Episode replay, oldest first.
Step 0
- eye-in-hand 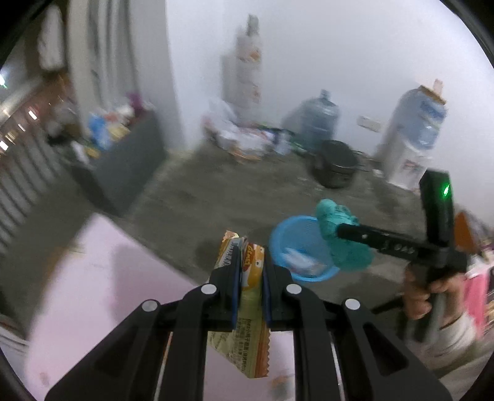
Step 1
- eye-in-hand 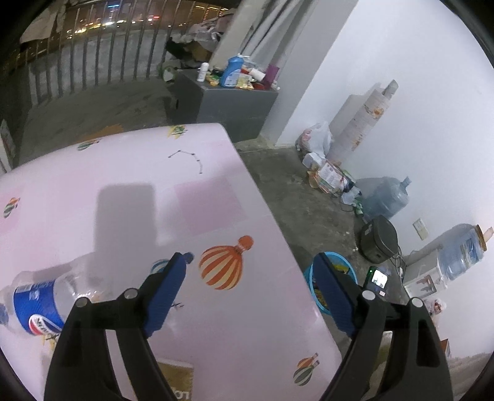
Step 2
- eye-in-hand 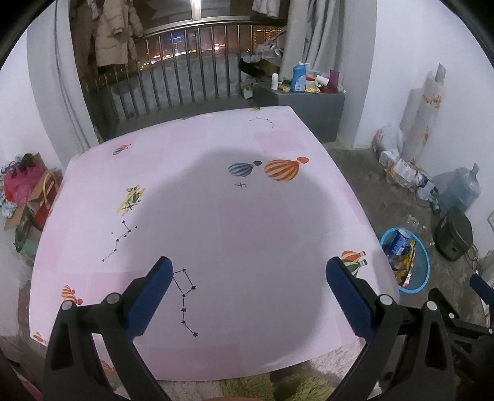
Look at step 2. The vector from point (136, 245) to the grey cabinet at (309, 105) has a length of 114 cm.
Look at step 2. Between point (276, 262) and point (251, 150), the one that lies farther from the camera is point (251, 150).
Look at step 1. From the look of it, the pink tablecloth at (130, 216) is 23 cm from the camera.
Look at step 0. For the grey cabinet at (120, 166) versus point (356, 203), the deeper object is point (356, 203).
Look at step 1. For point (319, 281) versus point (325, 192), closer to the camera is point (319, 281).
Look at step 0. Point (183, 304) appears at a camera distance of 7 cm.
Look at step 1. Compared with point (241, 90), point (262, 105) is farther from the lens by 20 cm.
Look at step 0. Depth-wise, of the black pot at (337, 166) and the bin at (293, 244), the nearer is the bin.
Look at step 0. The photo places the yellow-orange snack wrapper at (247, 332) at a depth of 9 cm.
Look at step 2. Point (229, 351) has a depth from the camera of 15 cm.
